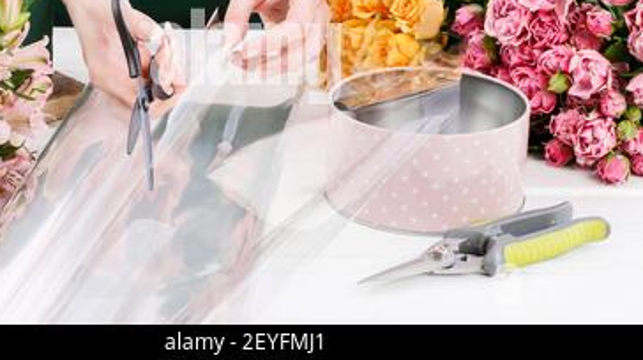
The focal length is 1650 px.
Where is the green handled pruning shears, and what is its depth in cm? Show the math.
Location: (502, 244)
Endpoints: (359, 283), (606, 221)
Apparent size = sqrt((606 - 359)**2 + (283 - 221)**2) = 255 px
Real size ~ 19.6 cm
Distance from the camera = focal length * real size / apparent size = 1650 * 19.6 / 255 = 126.8 cm
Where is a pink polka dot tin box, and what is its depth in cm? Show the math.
Location: (426, 149)
Endpoints: (329, 152), (527, 145)
Apparent size = sqrt((527 - 329)**2 + (152 - 145)**2) = 198 px
Real size ~ 15.9 cm
Distance from the camera = focal length * real size / apparent size = 1650 * 15.9 / 198 = 132.5 cm
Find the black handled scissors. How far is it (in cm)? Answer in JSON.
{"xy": [143, 87], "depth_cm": 139.8}
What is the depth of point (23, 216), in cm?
129.6
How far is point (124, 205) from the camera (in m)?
1.295
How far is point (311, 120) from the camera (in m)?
1.491
